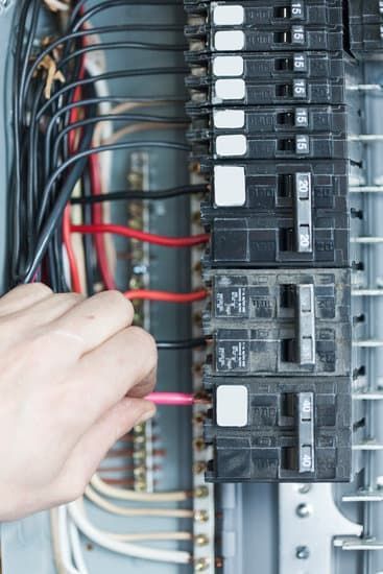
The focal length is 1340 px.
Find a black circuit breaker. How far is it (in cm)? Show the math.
Location: (280, 323)
Endpoints: (204, 323), (350, 323)
Apparent size = 350 − 204 = 146 px
Real size ≈ 7.1 cm
Depth = focal length × real size / apparent size = 1340 × 7.1 / 146 = 65.2 cm
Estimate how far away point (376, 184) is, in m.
0.704
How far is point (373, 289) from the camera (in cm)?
69.4
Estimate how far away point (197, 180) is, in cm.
72.1
